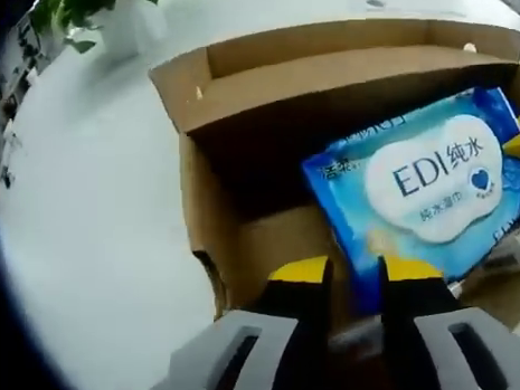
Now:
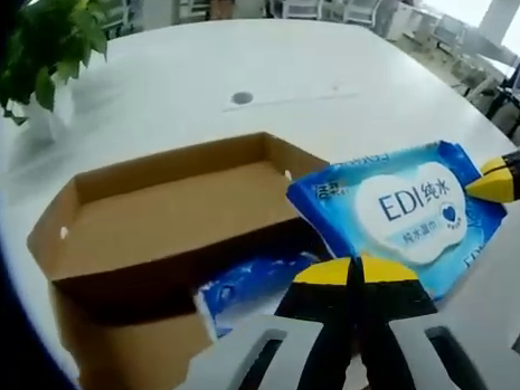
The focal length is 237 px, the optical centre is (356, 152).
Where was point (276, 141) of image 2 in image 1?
[449, 24]
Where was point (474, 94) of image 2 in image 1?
out of view
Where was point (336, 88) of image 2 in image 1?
[450, 8]
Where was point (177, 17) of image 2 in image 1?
out of view
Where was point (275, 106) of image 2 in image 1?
[409, 13]
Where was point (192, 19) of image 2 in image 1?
out of view
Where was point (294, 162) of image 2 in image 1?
[478, 37]
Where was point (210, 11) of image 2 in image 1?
out of view
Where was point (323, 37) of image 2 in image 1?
out of view
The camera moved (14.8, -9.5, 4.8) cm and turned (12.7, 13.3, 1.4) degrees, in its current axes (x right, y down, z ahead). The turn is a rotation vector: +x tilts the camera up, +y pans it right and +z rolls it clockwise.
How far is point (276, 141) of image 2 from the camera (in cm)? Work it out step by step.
Same point in image 1: (449, 24)
Lens distortion: too large to triangulate
Depth ≈ 27.1 cm
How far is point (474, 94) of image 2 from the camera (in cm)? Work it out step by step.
Same point in image 1: out of view, so can't triangulate
Depth ≈ 219.5 cm
